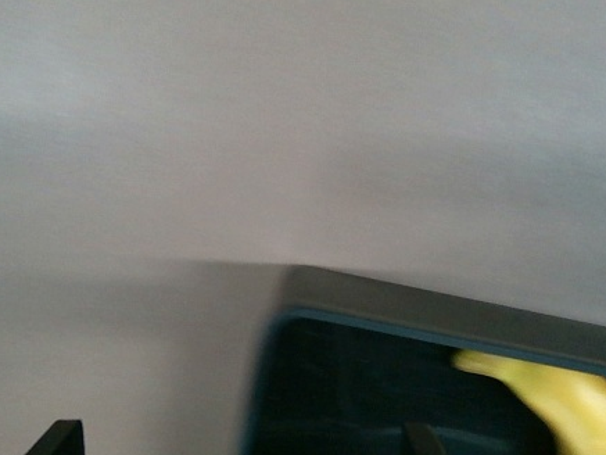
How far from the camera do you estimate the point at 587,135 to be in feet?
0.941

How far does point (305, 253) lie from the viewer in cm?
29.5

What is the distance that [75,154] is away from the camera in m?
0.282

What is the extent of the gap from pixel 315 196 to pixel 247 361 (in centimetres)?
10.3

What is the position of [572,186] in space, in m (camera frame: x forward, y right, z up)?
(0.292, 0.142, 0.021)

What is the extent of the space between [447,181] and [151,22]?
6.78 inches

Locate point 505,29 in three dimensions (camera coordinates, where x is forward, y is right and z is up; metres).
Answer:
(0.276, 0.101, 0.098)

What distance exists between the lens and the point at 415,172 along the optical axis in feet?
0.944

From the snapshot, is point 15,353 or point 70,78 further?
point 15,353

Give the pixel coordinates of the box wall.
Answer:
[494,319]

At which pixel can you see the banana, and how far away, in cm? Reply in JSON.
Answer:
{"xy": [584, 444], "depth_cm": 28.2}

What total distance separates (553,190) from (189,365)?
22.3cm

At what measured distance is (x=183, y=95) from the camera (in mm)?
277

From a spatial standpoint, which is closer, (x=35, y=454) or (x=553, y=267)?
(x=35, y=454)

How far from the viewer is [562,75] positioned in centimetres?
28.1

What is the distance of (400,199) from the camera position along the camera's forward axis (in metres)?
0.290

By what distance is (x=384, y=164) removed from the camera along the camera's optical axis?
0.941 ft

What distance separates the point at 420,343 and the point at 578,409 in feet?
0.278

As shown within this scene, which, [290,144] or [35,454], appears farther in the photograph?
[290,144]
